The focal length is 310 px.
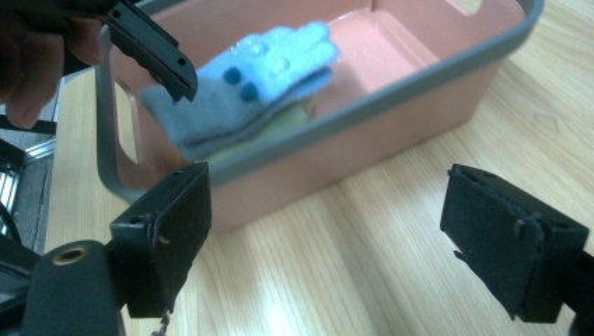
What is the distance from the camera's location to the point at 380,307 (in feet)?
0.61

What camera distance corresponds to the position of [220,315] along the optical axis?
0.20 m

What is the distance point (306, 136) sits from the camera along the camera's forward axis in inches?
6.21

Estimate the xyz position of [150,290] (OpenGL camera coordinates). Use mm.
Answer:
(-31, -26, -65)

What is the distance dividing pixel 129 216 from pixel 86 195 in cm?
26.2

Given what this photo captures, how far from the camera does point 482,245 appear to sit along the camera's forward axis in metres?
0.08

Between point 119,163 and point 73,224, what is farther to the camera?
point 73,224

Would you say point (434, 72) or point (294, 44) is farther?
point (294, 44)

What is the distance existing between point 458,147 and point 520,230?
0.18m

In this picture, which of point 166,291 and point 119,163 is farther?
point 119,163

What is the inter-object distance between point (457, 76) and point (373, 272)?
127 millimetres

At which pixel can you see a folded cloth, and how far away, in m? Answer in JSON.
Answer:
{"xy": [245, 90], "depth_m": 0.200}

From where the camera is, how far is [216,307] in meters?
0.20

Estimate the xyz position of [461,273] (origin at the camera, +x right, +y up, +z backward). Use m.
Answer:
(0.101, -0.065, -0.185)

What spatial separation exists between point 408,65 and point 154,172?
23.0 centimetres

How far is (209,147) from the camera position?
19.9cm

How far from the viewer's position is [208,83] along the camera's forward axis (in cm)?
20.7

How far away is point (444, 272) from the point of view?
18.8 cm
